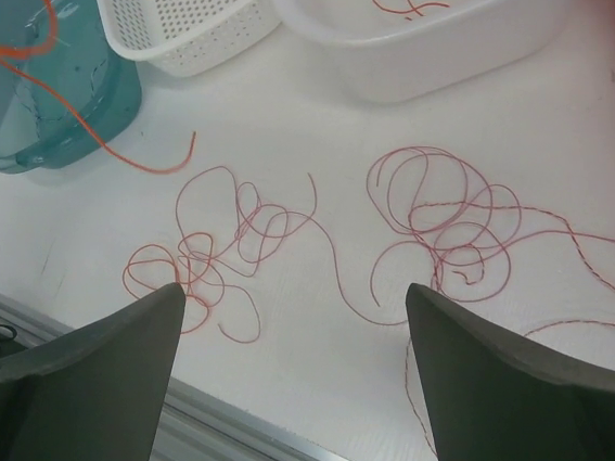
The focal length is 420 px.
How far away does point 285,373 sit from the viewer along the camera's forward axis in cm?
42.9

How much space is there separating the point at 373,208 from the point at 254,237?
136mm

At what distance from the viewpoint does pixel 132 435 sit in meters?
0.103

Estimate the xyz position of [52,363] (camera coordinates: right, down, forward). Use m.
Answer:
(-0.048, 0.025, 0.077)

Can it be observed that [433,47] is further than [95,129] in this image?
No

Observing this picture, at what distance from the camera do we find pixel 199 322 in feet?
1.553

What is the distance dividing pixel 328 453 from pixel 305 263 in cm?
18.9

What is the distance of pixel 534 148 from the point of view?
40.6cm

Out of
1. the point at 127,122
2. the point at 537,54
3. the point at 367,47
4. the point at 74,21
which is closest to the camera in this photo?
the point at 367,47

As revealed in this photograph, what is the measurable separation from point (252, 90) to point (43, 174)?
0.344 m

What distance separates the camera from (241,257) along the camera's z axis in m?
0.471

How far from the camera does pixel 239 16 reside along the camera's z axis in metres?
0.461

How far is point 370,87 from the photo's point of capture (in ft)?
1.381

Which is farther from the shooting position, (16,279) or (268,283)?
(16,279)

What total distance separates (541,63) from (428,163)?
0.468 feet

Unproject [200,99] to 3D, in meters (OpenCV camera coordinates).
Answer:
(-0.140, -0.170, 0.551)

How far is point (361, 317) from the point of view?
1.373 feet
